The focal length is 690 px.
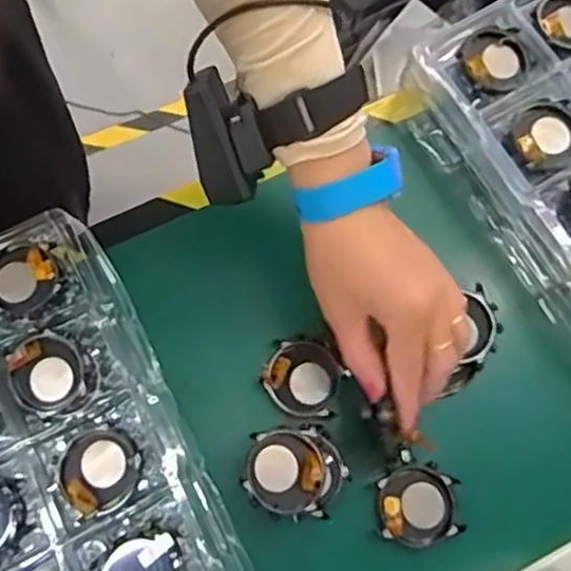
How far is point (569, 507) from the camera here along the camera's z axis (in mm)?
480

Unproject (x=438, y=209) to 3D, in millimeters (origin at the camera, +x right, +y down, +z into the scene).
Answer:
(107, -54, 491)

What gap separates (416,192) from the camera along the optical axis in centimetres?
49.8

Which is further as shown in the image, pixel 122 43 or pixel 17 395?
pixel 122 43

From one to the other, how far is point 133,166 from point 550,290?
95.8 cm

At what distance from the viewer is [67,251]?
1.381 feet

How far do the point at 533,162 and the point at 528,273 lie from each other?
71 mm

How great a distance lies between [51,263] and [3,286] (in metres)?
0.034

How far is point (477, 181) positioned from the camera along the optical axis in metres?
0.454

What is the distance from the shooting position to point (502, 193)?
17.26 inches

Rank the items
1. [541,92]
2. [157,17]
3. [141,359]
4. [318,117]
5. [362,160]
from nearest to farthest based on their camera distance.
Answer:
[318,117]
[362,160]
[141,359]
[541,92]
[157,17]

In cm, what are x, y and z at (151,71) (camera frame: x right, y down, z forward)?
(-25.9, -41.5, 128.7)

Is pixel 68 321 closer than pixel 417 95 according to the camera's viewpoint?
Yes

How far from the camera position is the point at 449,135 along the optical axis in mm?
454

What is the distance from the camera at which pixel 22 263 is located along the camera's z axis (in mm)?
422

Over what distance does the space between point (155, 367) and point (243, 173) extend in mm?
141

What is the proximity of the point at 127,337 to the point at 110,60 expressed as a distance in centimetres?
100.2

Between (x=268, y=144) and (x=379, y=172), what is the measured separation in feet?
0.225

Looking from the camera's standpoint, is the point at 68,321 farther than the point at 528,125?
No

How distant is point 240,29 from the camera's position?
0.330 m

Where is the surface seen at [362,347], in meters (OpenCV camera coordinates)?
(0.041, 0.033, 0.384)

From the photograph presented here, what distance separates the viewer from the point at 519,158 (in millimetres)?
442

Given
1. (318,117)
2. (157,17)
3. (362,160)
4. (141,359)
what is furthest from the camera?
(157,17)
